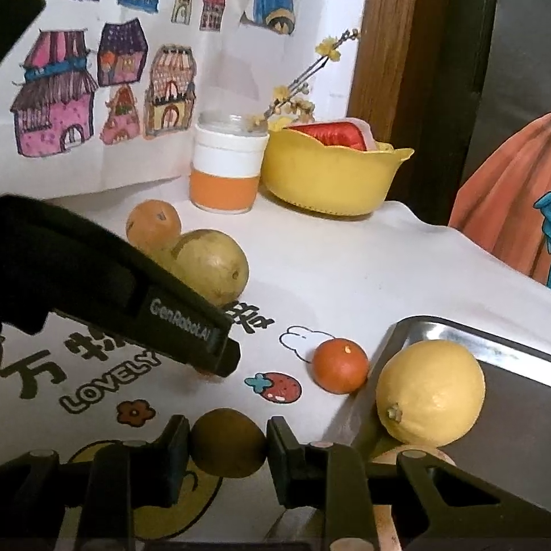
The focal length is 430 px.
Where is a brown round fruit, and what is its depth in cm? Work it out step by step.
Pixel: (228, 445)
Endpoints: (227, 408), (227, 478)
Span in pixels = 478 - 408 = 70 px
Actual span ≈ 2.3 cm
Depth = focal length · actual span / span in pixels = 430 · 2.3 / 70 = 14.1 cm
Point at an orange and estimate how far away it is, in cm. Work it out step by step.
Pixel: (338, 363)
Endpoints: (312, 366), (368, 366)
Span in pixels = 368 - 312 = 56 px
Actual span ≈ 3.2 cm
Depth = focal length · actual span / span in pixels = 430 · 3.2 / 56 = 24.6 cm
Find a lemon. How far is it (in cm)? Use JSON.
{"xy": [429, 391], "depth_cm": 17.8}
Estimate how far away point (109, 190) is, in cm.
40.2
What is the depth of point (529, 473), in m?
0.18
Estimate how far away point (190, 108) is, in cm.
42.9
